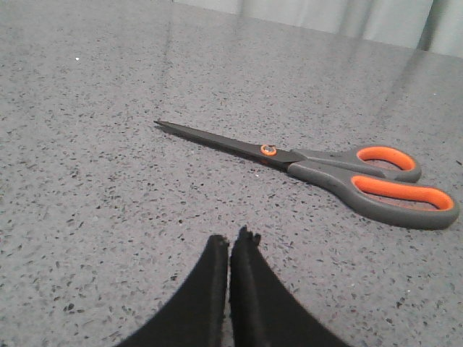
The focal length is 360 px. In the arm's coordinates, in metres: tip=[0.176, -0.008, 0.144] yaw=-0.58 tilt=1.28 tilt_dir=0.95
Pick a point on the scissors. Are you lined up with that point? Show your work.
Scissors: at (372, 189)
Where the gripper would land if lowered vertically: (211, 326)
Error right in the image: about 0.097 m
Error up in the image: about 0.096 m
Image right, in the arm's axes = (cos(yaw), sin(yaw)) = (cos(-0.58), sin(-0.58)) = (0.836, -0.548)
Image up, in the arm's axes = (-sin(yaw), cos(yaw)) = (0.548, 0.836)
Move = error right * image right + error up * image up = 0.097 * (0.836, -0.548) + 0.096 * (0.548, 0.836) = (0.134, 0.027) m
New position = tip + move = (0.176, -0.008) + (0.134, 0.027) = (0.310, 0.019) m
Distance to move = sqrt(0.134^2 + 0.027^2) = 0.137 m
Lined up (within 0.02 m)? 0.137 >= 0.02, so no
